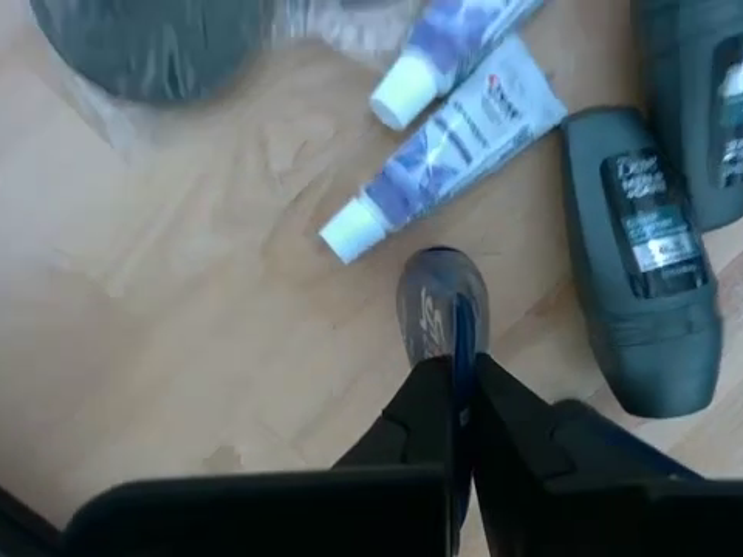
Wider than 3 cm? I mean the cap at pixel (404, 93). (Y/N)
N
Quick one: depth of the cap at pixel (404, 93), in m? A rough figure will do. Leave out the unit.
0.16
